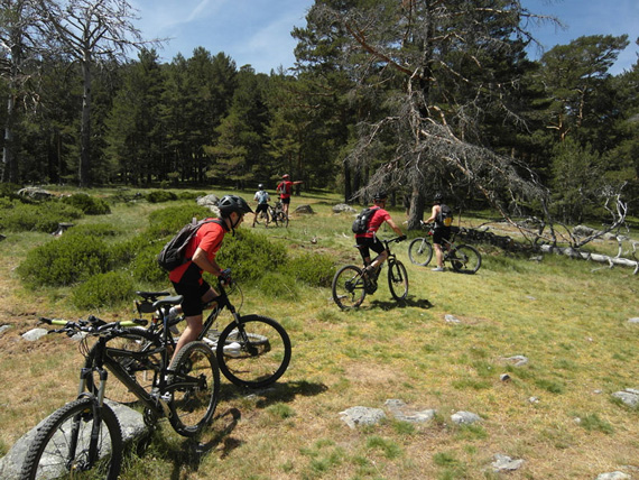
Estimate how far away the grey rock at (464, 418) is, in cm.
410.2
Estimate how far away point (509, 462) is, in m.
3.365
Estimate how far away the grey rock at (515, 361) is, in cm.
568.0
